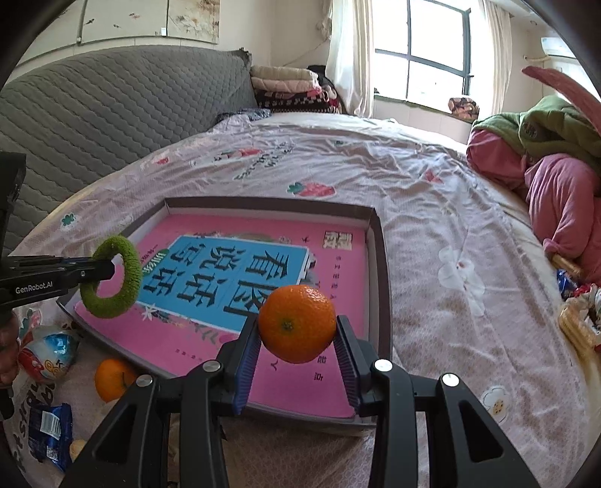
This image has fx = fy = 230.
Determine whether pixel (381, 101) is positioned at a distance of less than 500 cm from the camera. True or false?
True
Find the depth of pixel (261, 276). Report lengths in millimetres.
209
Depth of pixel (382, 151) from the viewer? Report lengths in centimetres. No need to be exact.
52
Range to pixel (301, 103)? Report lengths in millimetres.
1484
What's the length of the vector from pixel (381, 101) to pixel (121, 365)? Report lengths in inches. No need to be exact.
114
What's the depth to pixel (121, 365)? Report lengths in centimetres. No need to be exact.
11
